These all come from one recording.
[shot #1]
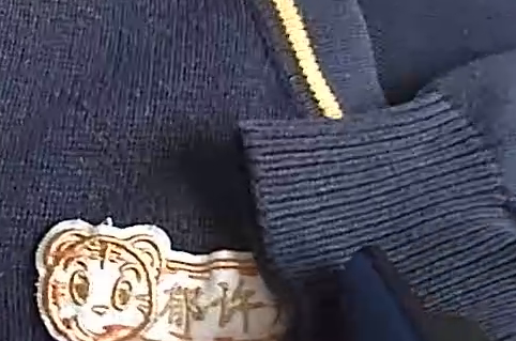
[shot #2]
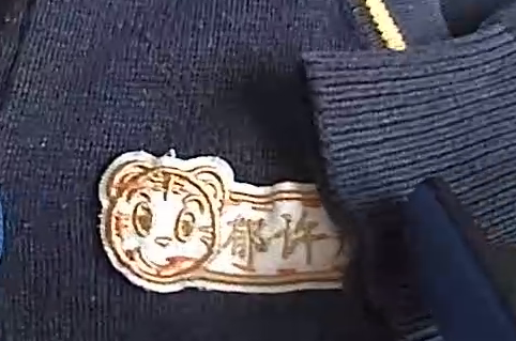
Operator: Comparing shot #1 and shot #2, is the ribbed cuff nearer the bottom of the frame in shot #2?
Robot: no
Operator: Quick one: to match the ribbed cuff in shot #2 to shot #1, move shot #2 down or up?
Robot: down
